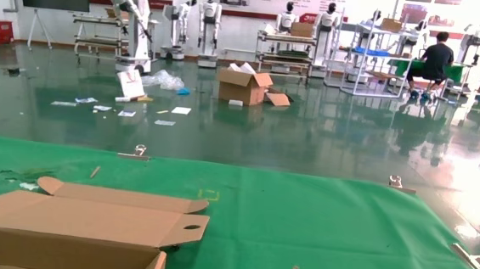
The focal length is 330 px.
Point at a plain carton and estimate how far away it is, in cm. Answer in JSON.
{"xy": [241, 86], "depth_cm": 413.4}
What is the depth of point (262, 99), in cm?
444.6
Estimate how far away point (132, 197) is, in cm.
58.9
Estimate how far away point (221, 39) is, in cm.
566.5
